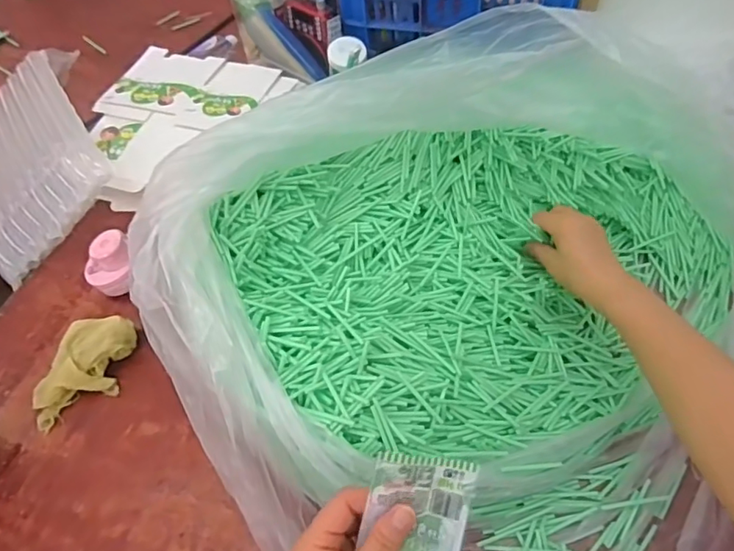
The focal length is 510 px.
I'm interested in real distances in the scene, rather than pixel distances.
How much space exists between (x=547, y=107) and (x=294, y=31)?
430 mm

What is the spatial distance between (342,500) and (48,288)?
1.641ft

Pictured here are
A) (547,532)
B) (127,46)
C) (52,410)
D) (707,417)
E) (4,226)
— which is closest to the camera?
(707,417)

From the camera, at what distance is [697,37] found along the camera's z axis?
2.446 feet

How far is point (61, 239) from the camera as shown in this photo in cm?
66.5

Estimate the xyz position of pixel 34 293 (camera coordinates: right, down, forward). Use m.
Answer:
(-0.394, 0.023, 0.648)

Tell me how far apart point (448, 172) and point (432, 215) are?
5.8 centimetres

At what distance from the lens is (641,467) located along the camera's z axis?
449 mm

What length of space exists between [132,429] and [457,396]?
33.3cm

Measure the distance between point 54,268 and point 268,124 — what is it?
0.38 m

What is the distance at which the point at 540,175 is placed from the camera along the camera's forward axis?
591mm

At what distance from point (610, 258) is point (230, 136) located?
37.7 cm

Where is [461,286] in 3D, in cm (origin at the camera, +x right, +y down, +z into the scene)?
(10.0, 1.2, 52.6)

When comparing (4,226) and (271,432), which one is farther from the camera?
(4,226)

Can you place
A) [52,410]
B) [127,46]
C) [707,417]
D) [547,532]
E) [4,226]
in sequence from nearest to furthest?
[707,417] < [547,532] < [52,410] < [4,226] < [127,46]

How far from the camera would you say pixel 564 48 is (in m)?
0.44

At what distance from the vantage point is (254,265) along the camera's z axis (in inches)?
19.91

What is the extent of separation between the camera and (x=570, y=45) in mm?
439

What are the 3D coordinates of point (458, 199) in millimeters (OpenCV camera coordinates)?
(106, -85, 578)

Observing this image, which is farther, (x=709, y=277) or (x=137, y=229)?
(x=709, y=277)

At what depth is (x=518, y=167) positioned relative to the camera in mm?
593

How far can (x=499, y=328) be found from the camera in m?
0.52

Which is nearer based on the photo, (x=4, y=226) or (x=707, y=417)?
(x=707, y=417)
